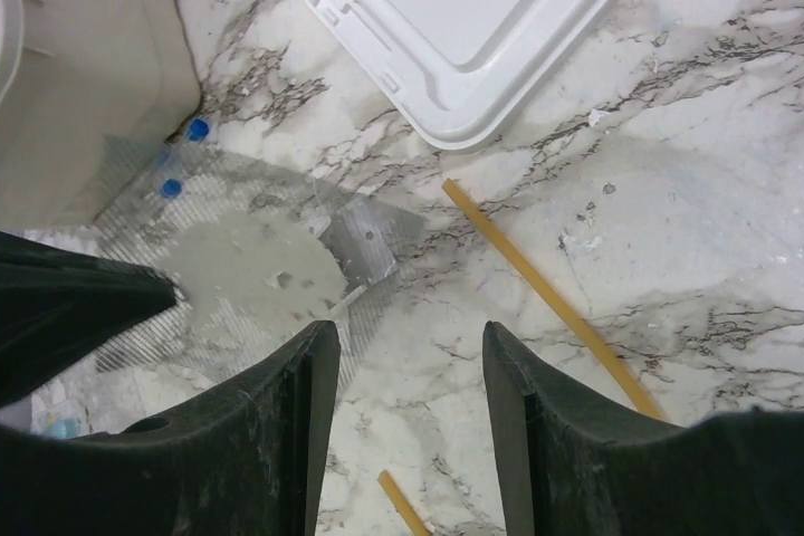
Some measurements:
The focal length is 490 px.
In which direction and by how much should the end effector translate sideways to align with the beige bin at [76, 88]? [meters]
Left by 0.238 meters
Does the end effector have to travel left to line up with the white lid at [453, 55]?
No
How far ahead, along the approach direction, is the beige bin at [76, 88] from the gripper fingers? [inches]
Roughly 9.1 inches
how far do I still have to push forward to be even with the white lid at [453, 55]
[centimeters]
Roughly 18.2 centimeters
